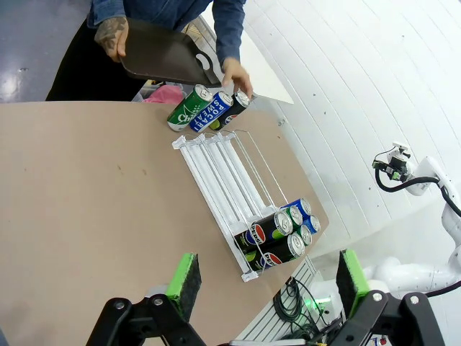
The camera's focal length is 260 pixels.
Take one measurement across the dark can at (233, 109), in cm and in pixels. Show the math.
Physical span ≈ 13.4 cm
Opposite edges: (218, 130), (245, 94)
Span in the image = √((245 − 218)² + (130 − 94)²) = 45 px
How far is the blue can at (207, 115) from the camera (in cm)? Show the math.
Physical span ≈ 13.6 cm
Opposite edges: (193, 130), (228, 95)
Span in the image = √((228 − 193)² + (130 − 95)²) = 49 px
Depth = focal length × physical span ÷ span in the image = 260 × 13.6 ÷ 49 = 72.2 cm
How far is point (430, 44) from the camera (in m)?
1.307
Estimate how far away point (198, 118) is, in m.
0.700
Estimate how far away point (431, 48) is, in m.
1.307
